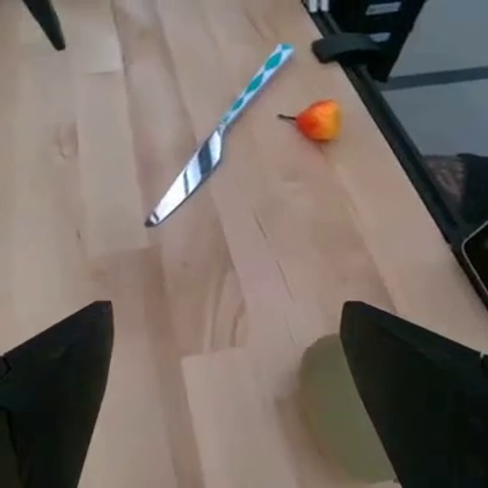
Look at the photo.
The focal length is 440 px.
> Numbering the items starting from the image's left edge, which gets number 1, the fruit located at (x=317, y=121) or the slim knife located at (x=206, y=160)?
A. the slim knife
B. the fruit
A. the slim knife
> Wedging a spacer between the fruit located at (x=317, y=121) and the slim knife located at (x=206, y=160), should it be placed just right or left of the fruit located at (x=317, y=121) in the image?
A. right
B. left
B. left
